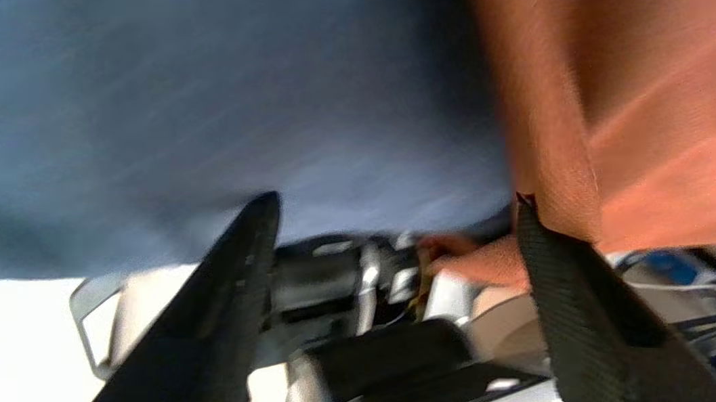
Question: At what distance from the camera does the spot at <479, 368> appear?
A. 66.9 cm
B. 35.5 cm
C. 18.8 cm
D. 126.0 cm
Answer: B

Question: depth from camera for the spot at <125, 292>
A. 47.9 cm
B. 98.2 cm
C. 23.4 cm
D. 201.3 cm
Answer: A

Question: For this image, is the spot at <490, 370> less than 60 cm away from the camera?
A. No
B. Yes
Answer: B

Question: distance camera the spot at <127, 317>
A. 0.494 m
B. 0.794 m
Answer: A

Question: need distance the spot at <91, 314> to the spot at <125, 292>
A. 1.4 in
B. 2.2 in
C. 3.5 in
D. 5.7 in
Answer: B

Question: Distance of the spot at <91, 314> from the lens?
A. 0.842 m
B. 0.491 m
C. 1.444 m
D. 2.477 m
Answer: B

